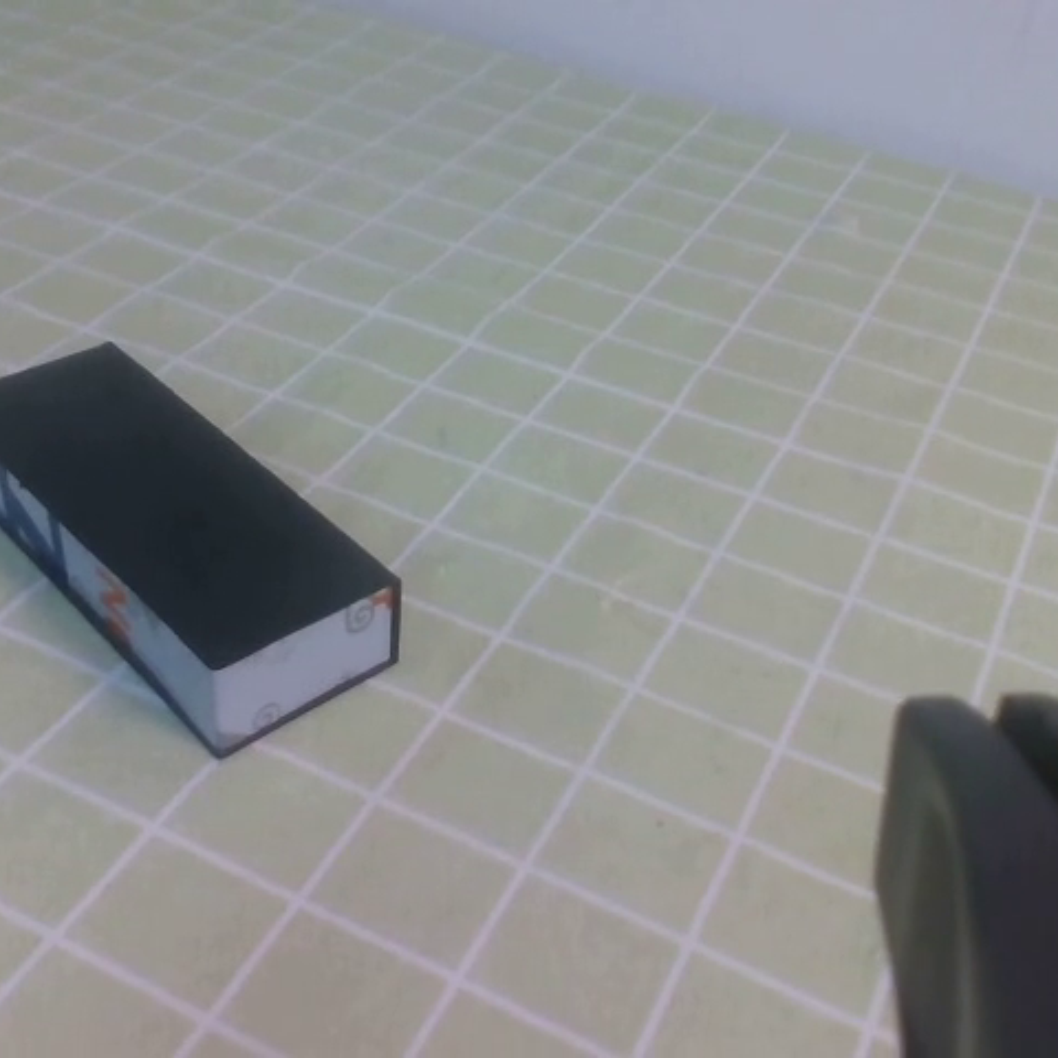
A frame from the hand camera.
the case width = 7.2 cm
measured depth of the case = 41.0 cm
